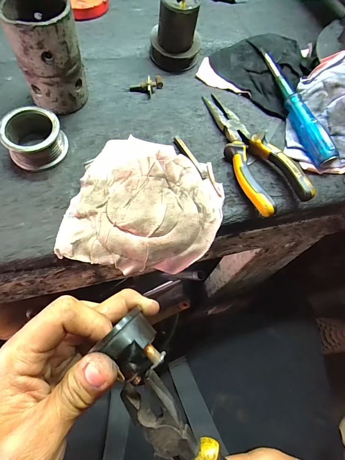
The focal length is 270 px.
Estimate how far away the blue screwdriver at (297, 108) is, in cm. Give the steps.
Edges: (258, 48), (333, 161)
True size across the view ≈ 18.0 cm
Apparent size = sqrt((333 - 258)^2 + (161 - 48)^2) = 136 px
Depth = focal length * true size / apparent size = 270 * 18.0 / 136 = 35.7 cm
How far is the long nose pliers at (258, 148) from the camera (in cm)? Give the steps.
Edges: (202, 97), (313, 196)
True size across the view ≈ 17.9 cm
Apparent size = sqrt((313 - 202)^2 + (196 - 97)^2) = 149 px
Depth = focal length * true size / apparent size = 270 * 17.9 / 149 = 32.4 cm
